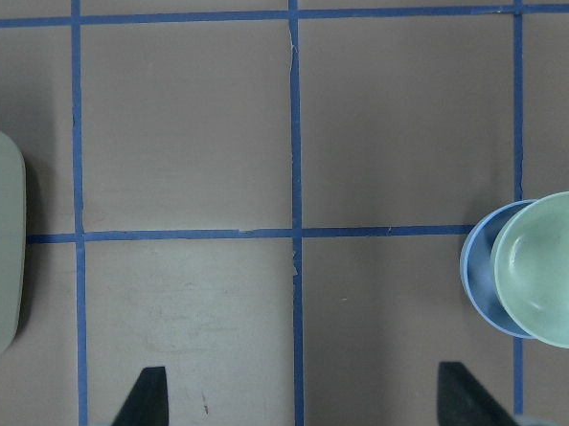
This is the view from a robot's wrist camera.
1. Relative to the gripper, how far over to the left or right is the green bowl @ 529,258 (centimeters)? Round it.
Right by 27 cm.
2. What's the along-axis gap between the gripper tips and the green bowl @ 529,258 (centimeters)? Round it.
32 cm.
